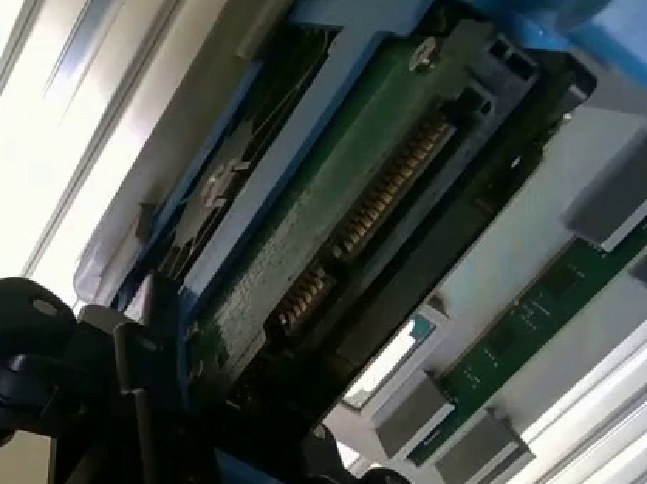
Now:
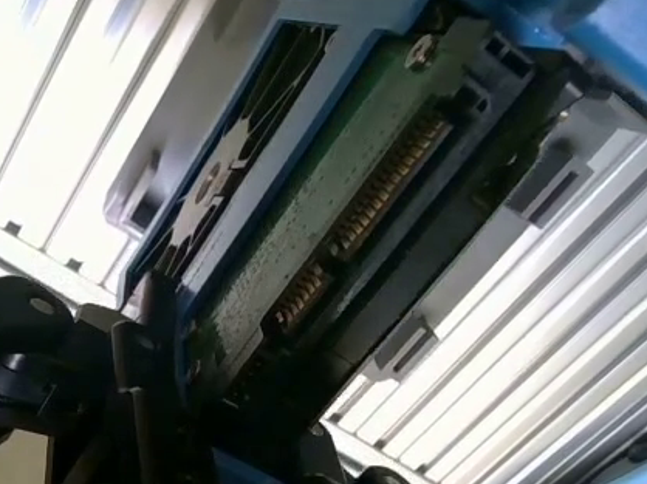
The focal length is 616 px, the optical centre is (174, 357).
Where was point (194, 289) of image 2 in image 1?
moved
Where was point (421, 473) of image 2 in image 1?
out of view
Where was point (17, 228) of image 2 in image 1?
out of view
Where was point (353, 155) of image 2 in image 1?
moved
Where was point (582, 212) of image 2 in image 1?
out of view
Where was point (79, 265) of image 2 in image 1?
hidden
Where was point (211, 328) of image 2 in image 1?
moved
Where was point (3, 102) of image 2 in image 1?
out of view
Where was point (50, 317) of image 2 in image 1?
on the gripper
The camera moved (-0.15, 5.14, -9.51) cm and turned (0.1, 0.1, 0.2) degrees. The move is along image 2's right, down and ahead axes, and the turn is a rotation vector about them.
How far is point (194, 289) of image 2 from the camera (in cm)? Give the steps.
Same point in image 1: it moved, so can't triangulate
Estimated depth ≈ 13.9 cm
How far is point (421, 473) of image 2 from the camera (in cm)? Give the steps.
Same point in image 1: out of view, so can't triangulate
Estimated depth ≈ 43.3 cm
